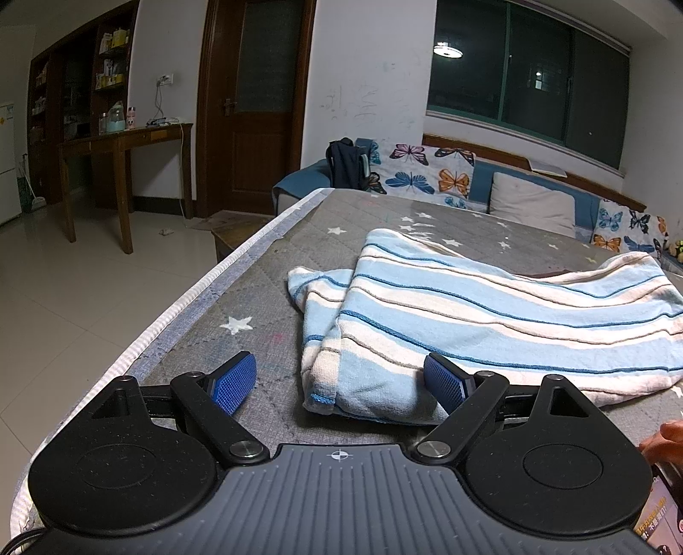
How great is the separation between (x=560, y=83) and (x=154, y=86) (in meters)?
3.505

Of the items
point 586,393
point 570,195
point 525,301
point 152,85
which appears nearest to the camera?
point 586,393

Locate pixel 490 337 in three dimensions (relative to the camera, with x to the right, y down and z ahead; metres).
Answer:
(0.103, 0.039, 0.200)

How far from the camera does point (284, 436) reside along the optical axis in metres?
0.142

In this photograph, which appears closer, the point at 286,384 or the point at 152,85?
the point at 286,384

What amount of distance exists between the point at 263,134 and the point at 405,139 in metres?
1.100

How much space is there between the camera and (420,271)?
0.256 m

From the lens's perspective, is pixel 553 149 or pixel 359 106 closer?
pixel 359 106

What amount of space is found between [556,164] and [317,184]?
2206 mm

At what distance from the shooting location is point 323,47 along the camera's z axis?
5.533ft

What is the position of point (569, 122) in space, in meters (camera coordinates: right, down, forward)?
(2.083, -1.428, 2.068)

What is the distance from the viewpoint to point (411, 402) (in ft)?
0.459

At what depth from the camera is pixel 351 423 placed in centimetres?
15.3

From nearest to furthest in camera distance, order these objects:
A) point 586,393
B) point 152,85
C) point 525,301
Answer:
point 586,393 < point 525,301 < point 152,85

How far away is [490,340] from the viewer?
19.8 centimetres

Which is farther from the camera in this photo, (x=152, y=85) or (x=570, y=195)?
(x=152, y=85)

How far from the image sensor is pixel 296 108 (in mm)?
1905

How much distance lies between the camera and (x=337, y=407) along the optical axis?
14.0 centimetres

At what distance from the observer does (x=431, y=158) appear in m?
1.666

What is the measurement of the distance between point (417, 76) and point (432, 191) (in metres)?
0.804

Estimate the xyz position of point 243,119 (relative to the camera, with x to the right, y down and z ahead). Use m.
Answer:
(-0.758, -1.270, 2.222)

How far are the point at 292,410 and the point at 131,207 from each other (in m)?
3.038

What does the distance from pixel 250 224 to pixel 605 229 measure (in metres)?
2.132
